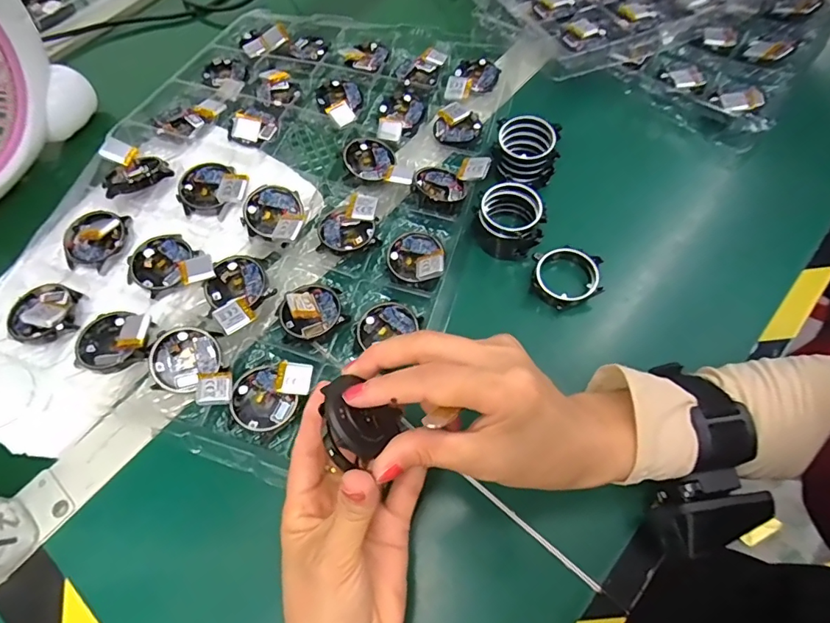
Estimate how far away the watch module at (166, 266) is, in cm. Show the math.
Edge pixels: (181, 236), (143, 289)
Real size ≈ 4.7 cm
Size in pixels = sqrt((181 - 143)^2 + (289 - 236)^2) = 65 px
Focal length ≈ 490 px
Depth = focal length * real size / size in pixels = 490 * 4.7 / 65 = 35.4 cm
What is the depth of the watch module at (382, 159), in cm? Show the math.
Edge pixels: (344, 164), (413, 170)
Real size ≈ 5.8 cm
Size in pixels = sqrt((413 - 344)^2 + (170 - 164)^2) = 69 px
Depth = focal length * real size / size in pixels = 490 * 5.8 / 69 = 41.2 cm
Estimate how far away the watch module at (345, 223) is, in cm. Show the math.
Edge pixels: (318, 225), (377, 225)
Real size ≈ 4.6 cm
Size in pixels = 377 - 318 = 59 px
Depth = focal length * real size / size in pixels = 490 * 4.6 / 59 = 38.2 cm
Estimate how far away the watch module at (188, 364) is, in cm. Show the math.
Edge pixels: (147, 360), (221, 360)
Real size ≈ 4.9 cm
Size in pixels = 221 - 147 = 74 px
Depth = focal length * real size / size in pixels = 490 * 4.9 / 74 = 32.4 cm
